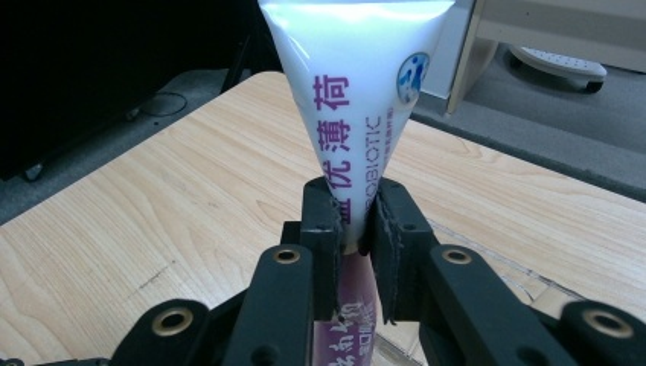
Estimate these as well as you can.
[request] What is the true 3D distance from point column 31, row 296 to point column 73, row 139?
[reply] 50.9 in
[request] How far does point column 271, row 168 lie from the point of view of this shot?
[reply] 12.4 in
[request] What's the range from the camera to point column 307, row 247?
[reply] 3.0 in
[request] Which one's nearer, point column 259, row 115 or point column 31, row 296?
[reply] point column 31, row 296
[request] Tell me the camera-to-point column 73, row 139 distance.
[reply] 49.6 in
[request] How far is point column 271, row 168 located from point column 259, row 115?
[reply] 3.6 in
